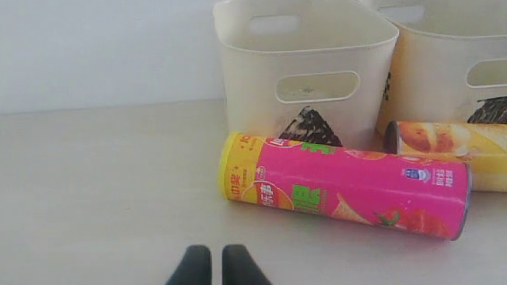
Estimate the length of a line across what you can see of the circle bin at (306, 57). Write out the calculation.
True size: about 16.3 cm
Opposite edges: (221, 56), (384, 75)
Apparent size = sqrt((384 - 221)^2 + (75 - 56)^2) = 164 px
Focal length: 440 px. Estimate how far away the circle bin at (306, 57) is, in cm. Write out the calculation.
Depth = focal length * true size / apparent size = 440 * 16.3 / 164 = 43.7 cm
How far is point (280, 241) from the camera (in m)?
0.404
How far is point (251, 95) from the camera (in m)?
0.436
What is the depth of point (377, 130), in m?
0.542
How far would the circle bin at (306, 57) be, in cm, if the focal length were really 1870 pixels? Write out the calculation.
Depth = focal length * true size / apparent size = 1870 * 16.3 / 164 = 185.9 cm
